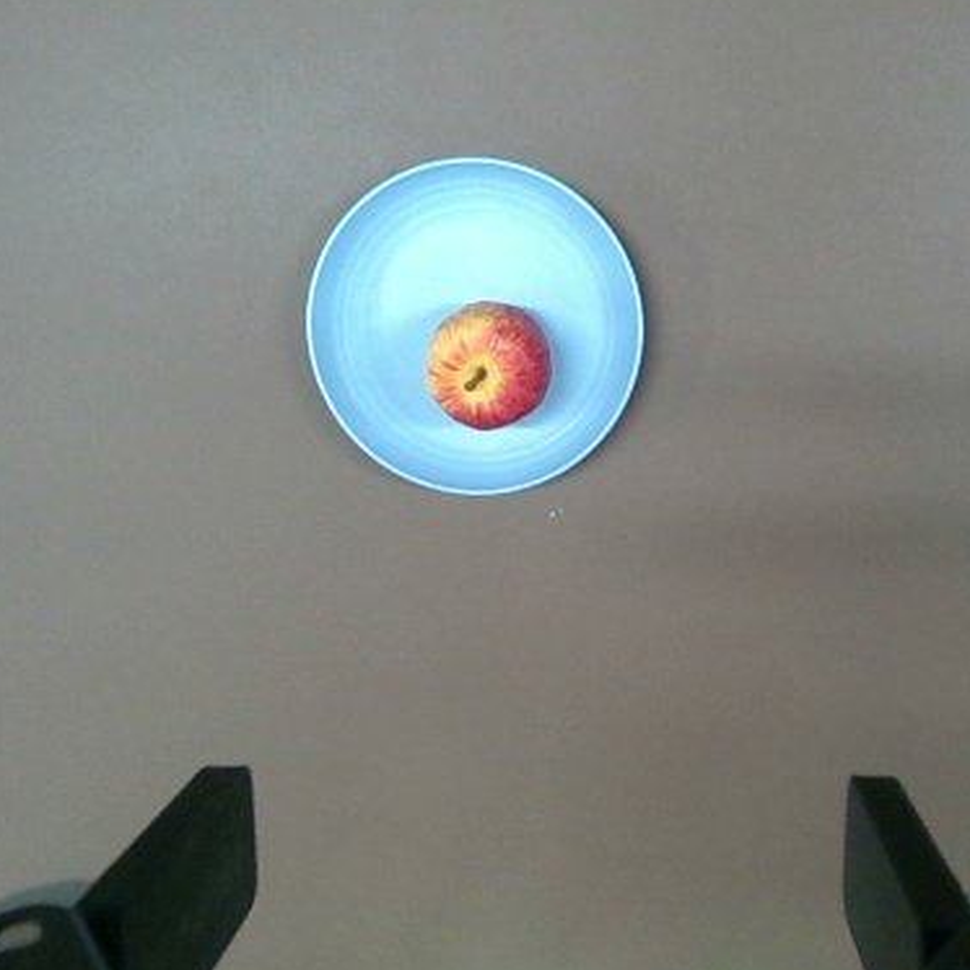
Prompt: Could you tell me the side and height adjustment to line the gripper up with the apple at [488, 354]? Use a full sentence.
Response: Lining the jaws up with the apple at [488, 354] requires a translation of 2 inches to the left and 3 inches up.

Prompt: Compute the depth of the apple at [488, 354] in camera coordinates. Use a full sentence.
Response: In this image, the depth of the apple at [488, 354] is roughly 22 inches.

